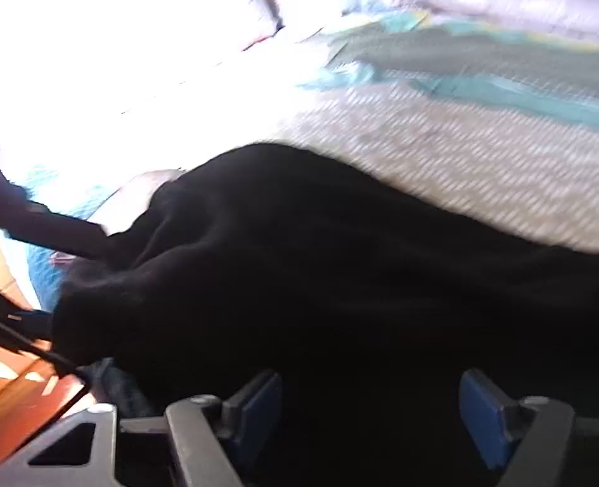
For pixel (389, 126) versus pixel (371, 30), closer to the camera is pixel (389, 126).
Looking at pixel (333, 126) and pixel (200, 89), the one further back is pixel (200, 89).
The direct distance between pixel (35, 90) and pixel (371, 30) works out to 64.2 cm.
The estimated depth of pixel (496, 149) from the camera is 42.1 cm.
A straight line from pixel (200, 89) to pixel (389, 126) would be 40.5 cm long.
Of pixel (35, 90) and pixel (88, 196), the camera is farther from pixel (35, 90).
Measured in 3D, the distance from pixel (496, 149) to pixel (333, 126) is 18.7 cm.
